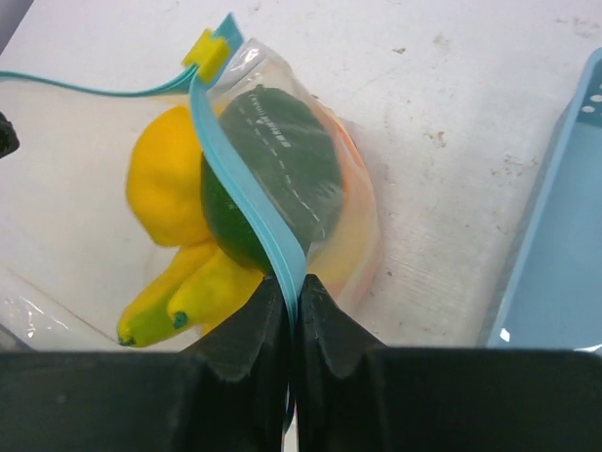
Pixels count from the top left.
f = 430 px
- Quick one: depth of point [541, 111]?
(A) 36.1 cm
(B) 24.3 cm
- (A)
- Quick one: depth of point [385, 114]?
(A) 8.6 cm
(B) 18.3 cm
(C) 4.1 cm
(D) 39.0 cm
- (D)
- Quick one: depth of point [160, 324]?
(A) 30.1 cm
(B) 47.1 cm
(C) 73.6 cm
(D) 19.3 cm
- (D)
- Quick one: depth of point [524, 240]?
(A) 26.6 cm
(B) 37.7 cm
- (A)
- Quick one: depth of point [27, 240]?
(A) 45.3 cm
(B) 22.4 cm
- (A)
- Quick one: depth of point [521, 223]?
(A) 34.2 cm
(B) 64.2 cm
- (A)
